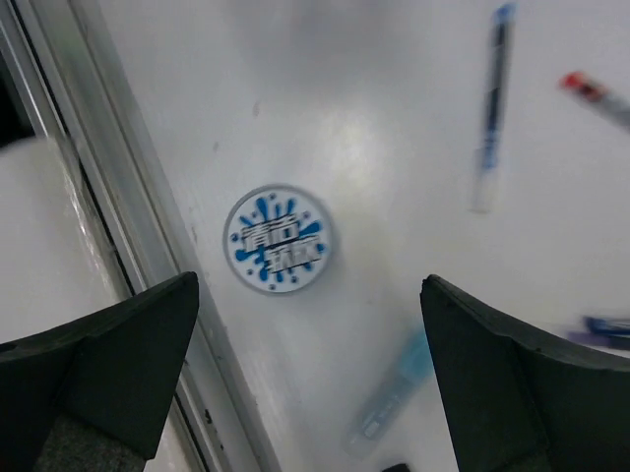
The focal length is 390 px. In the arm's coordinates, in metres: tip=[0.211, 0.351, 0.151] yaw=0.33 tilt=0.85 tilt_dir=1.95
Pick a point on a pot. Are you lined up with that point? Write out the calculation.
Pot: pixel (280, 240)
Where the gripper would land if lowered straight down: (321, 264)
Gap right in the picture ≈ -0.023 m
Gap up in the picture ≈ 0.013 m
Picture right, in the arm's axes = (cos(yaw), sin(yaw)) = (cos(0.33), sin(0.33)) = (0.946, 0.324)
Picture up, in the arm's axes = (-sin(yaw), cos(yaw)) = (-0.324, 0.946)
Move = gap right × picture right + gap up × picture up = -0.023 × (0.946, 0.324) + 0.013 × (-0.324, 0.946) = (-0.026, 0.005) m
New position = tip + move = (0.211, 0.351) + (-0.026, 0.005) = (0.185, 0.356) m
Length of the move = √((-0.026)² + 0.005²) = 0.026 m
Lined up (within 0.02 m)? 0.026 ≥ 0.02, so no
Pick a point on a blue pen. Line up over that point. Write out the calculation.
Blue pen: pixel (492, 109)
Where the gripper would land if lowered straight down: (321, 264)
Gap right in the picture ≈ 0.117 m
Gap up in the picture ≈ 0.104 m
Picture right, in the arm's axes = (cos(yaw), sin(yaw)) = (cos(0.33), sin(0.33)) = (0.946, 0.324)
Picture up, in the arm's axes = (-sin(yaw), cos(yaw)) = (-0.324, 0.946)
Move = gap right × picture right + gap up × picture up = 0.117 × (0.946, 0.324) + 0.104 × (-0.324, 0.946) = (0.077, 0.136) m
New position = tip + move = (0.211, 0.351) + (0.077, 0.136) = (0.288, 0.487) m
Length of the move = √(0.077² + 0.136²) = 0.156 m
Lined up already (within 0.02 m)? 0.156 ≥ 0.02, so no
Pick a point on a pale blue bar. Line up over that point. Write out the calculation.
Pale blue bar: pixel (394, 394)
Where the gripper would land if lowered straight down: (321, 264)
Gap right in the picture ≈ 0.048 m
Gap up in the picture ≈ -0.100 m
Picture right, in the arm's axes = (cos(yaw), sin(yaw)) = (cos(0.33), sin(0.33)) = (0.946, 0.324)
Picture up, in the arm's axes = (-sin(yaw), cos(yaw)) = (-0.324, 0.946)
Move = gap right × picture right + gap up × picture up = 0.048 × (0.946, 0.324) + (-0.100) × (-0.324, 0.946) = (0.078, -0.079) m
New position = tip + move = (0.211, 0.351) + (0.078, -0.079) = (0.289, 0.272) m
Length of the move = √(0.078² + (-0.079)²) = 0.111 m
Lined up already (within 0.02 m)? 0.111 ≥ 0.02, so no
